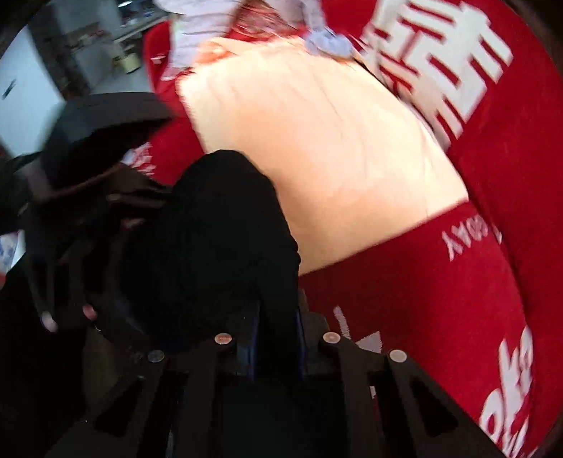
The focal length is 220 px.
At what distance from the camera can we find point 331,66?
1.201ft

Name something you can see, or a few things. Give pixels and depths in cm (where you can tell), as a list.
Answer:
- red cloth [497, 282]
- pale cream cloth [317, 156]: 25.8 cm
- lilac garment [208, 23]
- pants [216, 240]: 15.4 cm

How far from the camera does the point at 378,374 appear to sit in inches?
2.46

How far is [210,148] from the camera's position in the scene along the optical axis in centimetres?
26.4

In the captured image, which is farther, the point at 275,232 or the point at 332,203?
the point at 332,203

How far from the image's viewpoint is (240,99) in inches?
12.09

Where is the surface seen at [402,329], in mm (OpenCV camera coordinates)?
(112, 90, 165)

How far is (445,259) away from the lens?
0.204 meters

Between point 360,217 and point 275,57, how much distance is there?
39.7 cm

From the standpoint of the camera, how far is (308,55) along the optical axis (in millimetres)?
382

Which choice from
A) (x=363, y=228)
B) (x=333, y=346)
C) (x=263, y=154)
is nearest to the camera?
(x=333, y=346)

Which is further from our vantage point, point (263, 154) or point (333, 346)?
point (263, 154)

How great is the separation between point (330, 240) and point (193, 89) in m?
0.357

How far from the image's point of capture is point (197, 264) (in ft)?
0.486

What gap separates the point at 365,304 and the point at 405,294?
0.046 metres

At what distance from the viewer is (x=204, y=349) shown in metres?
0.070

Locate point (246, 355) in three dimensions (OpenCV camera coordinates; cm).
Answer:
(-1.2, 4.5, 6.8)

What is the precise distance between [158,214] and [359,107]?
0.335m
